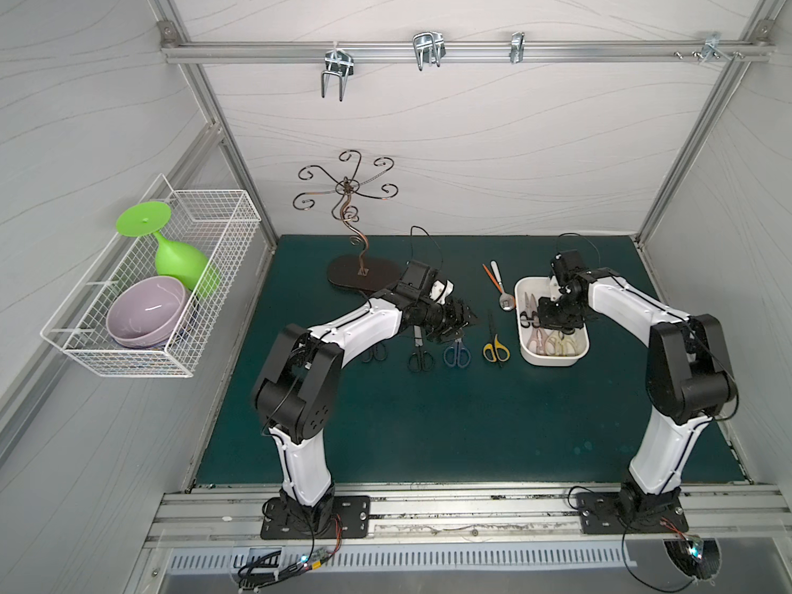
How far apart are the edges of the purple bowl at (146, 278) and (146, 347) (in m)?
0.121
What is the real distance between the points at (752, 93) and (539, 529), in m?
1.013
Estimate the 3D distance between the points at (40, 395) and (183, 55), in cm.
66.9
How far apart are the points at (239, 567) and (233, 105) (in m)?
0.963
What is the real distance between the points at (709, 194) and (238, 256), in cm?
109.0
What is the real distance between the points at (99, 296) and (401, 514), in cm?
64.9
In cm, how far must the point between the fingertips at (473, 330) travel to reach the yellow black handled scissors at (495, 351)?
11.9
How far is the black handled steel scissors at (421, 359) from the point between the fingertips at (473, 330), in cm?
15.8
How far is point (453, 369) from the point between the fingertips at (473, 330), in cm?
12.6
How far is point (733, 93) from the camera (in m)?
0.889
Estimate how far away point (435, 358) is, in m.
0.967
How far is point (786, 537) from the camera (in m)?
0.735
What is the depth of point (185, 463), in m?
0.858
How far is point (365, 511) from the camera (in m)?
0.758
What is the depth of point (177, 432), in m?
0.824
